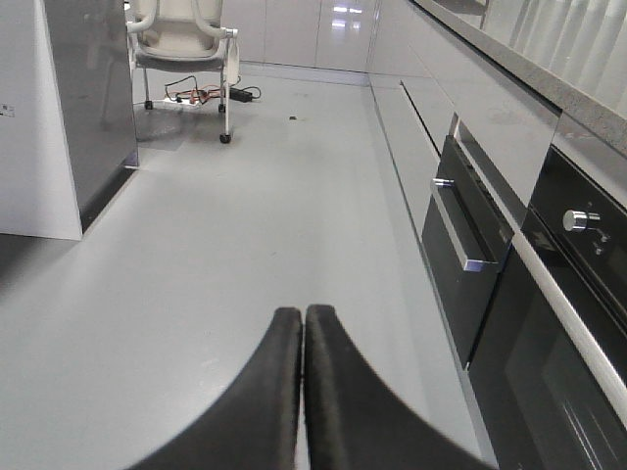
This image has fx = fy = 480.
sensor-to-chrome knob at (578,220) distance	0.7 metres
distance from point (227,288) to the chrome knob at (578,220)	1.1 metres
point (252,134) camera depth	2.8 metres
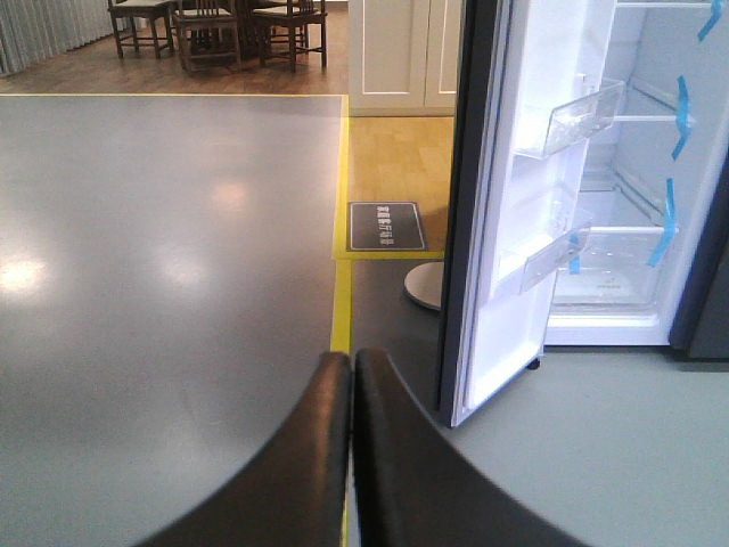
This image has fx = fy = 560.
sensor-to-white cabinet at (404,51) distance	3.6 metres
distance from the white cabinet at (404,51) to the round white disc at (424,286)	2.3 metres
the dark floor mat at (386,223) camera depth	2.3 metres
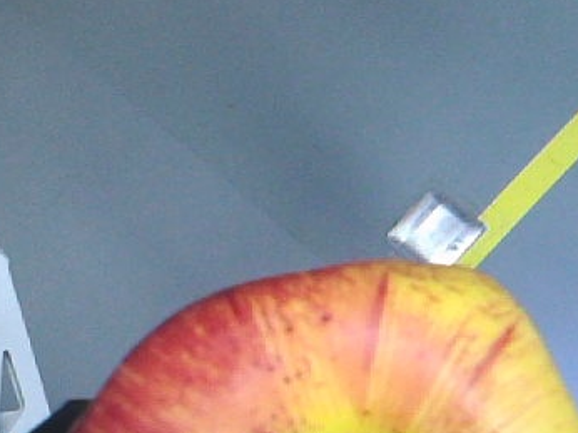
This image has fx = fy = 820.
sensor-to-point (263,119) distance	1.4 metres
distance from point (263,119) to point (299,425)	1.4 metres
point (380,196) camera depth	1.3 metres
